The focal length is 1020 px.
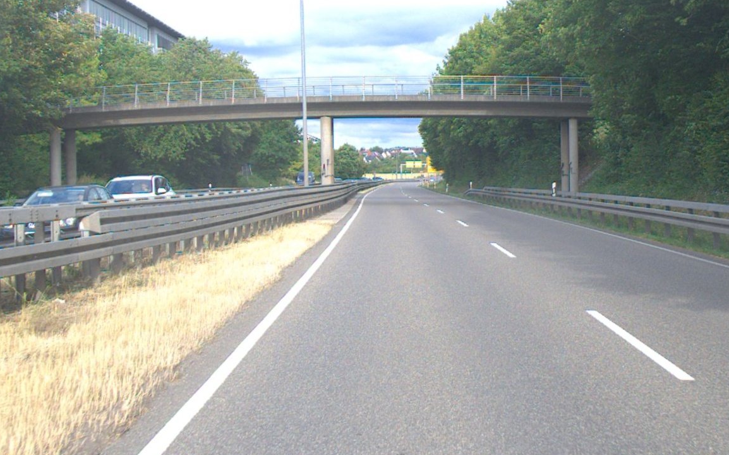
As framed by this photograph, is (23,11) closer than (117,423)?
No

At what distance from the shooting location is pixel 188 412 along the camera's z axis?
6.81m

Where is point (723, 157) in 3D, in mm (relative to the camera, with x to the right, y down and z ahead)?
(11834, -2190, 32883)

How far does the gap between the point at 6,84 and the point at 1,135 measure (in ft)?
22.2

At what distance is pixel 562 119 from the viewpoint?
59373 millimetres

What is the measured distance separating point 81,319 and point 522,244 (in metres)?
13.6

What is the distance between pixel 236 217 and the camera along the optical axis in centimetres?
2339

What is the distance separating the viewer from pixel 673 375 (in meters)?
7.87

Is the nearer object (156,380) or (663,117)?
(156,380)

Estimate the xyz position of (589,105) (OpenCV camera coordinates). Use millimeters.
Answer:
(12394, -6385, 55342)

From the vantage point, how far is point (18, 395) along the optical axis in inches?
267

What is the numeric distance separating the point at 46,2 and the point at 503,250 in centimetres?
3831

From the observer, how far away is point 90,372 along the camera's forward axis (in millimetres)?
7613

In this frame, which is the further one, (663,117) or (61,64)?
(61,64)

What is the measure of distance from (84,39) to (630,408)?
47.3 meters

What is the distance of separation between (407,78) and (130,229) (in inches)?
1623

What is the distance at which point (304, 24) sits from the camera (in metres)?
43.2

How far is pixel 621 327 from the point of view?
1041cm

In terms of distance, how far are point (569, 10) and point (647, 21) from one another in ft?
21.1

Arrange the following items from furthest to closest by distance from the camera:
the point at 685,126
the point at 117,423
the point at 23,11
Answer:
the point at 23,11 → the point at 685,126 → the point at 117,423

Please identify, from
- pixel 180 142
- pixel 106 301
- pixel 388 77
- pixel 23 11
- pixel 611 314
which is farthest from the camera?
pixel 180 142

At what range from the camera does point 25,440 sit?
5734mm

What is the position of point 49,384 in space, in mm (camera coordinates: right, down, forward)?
(-2129, 1012, 7136)
